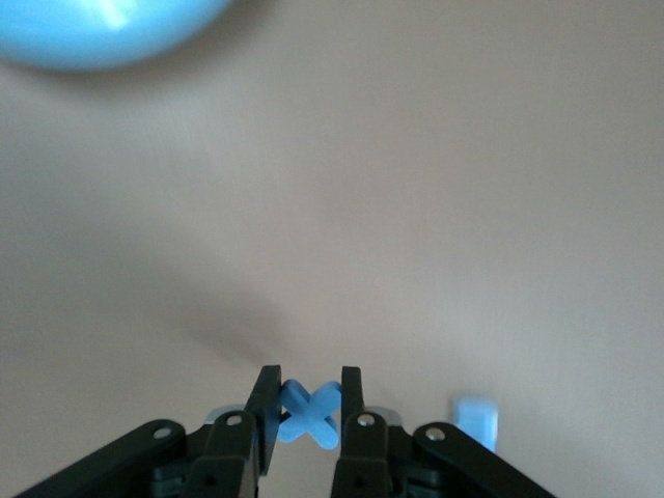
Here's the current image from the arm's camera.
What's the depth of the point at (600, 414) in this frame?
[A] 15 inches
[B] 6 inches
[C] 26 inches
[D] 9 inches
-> D
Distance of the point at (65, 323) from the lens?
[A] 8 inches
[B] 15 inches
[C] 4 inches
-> A
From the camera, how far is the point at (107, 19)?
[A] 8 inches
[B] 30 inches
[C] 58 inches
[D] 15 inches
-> A
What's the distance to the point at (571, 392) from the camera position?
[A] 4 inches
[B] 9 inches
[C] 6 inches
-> B
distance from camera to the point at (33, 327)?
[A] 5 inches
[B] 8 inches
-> B
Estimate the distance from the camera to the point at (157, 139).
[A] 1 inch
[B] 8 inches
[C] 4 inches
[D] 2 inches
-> B
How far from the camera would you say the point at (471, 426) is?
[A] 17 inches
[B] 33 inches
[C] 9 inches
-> C
